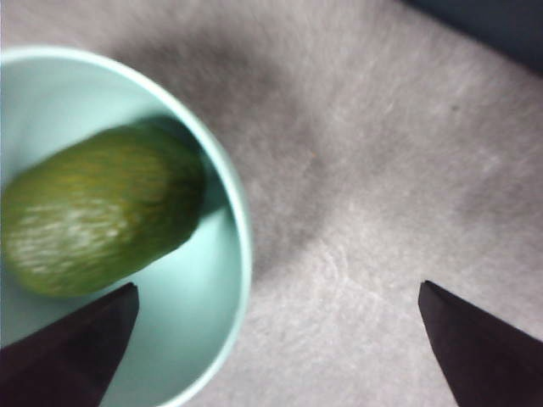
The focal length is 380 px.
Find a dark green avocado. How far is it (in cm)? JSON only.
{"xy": [102, 220], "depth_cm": 12.1}
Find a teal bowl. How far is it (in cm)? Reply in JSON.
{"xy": [239, 230], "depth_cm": 11.2}
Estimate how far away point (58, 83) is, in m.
0.130
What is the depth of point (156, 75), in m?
0.163
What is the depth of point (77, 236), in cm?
12.0
